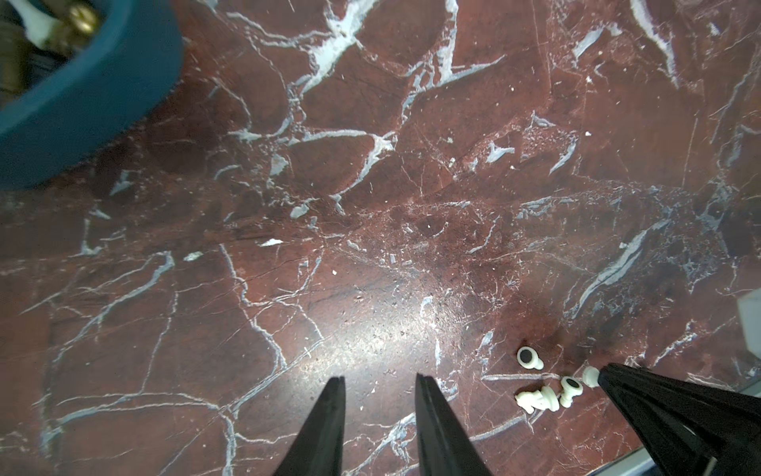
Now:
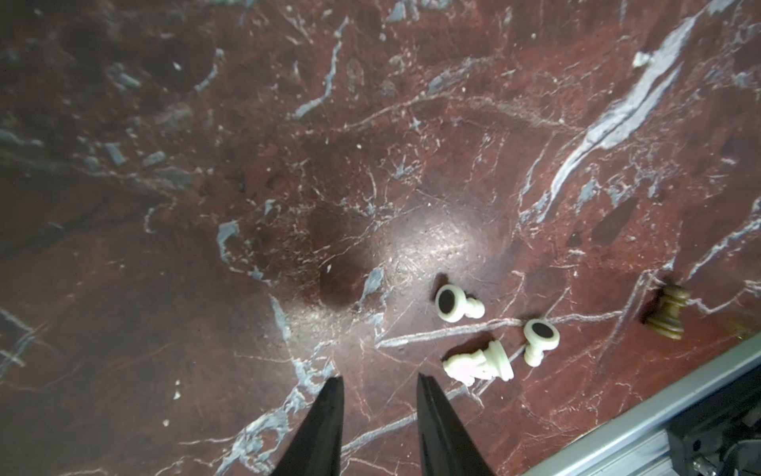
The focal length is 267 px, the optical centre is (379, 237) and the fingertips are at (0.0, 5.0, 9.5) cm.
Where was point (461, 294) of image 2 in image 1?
[534, 352]
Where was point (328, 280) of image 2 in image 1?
[465, 334]
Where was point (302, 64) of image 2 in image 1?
[477, 231]
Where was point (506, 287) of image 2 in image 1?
[553, 354]
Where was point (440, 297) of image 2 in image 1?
[521, 353]
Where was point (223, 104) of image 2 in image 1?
[442, 243]
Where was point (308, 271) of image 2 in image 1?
[457, 327]
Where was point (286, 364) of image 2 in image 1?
[433, 381]
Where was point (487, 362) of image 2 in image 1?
[543, 397]
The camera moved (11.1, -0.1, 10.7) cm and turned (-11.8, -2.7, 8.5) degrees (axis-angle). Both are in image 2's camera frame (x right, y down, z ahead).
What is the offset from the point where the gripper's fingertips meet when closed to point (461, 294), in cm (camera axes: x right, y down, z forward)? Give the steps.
Same point in image 1: (534, 352)
Lens distortion: small
Corrected for the turn = (534, 352) rotated by (11.8, 2.7, -8.5) degrees = (553, 270)
Disparity in x = 553 − 461 = 92 px
Pixels from centre = 553 − 379 = 174 px
Depth = (focal length × move right − pixels from centre × move ahead) / disparity = (267 × 11.1 − 174 × 10.7) / 92 = (2963.7 − 1861.8) / 92 = 1101.9 / 92 = 12.0 cm
Right of the camera ≈ 3.7 cm
Down from the camera ≈ 2.4 cm
Offset = (right, down, depth) − fingertips = (3.7, 2.4, 12.0) − (0.0, 5.0, 9.5) = (3.7, -2.6, 2.5) cm
If I closed now, would that point be between the fingertips? no
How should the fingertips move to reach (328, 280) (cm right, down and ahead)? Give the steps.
Same point in image 1: (465, 334)
Lens distortion: small
Corrected for the turn = (465, 334) rotated by (11.8, 2.7, -8.5) degrees = (484, 263)
Disparity in x = 484 − 328 = 156 px
Pixels from centre = 484 − 379 = 105 px
Depth = (focal length × move right − pixels from centre × move ahead) / disparity = (267 × 11.1 − 105 × 10.7) / 156 = (2963.7 − 1123.5) / 156 = 1840.2 / 156 = 11.8 cm
Right of the camera = (x − centre x) × depth / focal length = (328 − 379) × 11.8 / 267 = -2.3 cm
Down from the camera = (y − centre y) × depth / focal length = (280 − 237) × 11.8 / 267 = 1.9 cm
Offset = (right, down, depth) − fingertips = (-2.3, 1.9, 11.8) − (0.0, 5.0, 9.5) = (-2.3, -3.1, 2.3) cm
If I closed now, would that point be between the fingertips? no
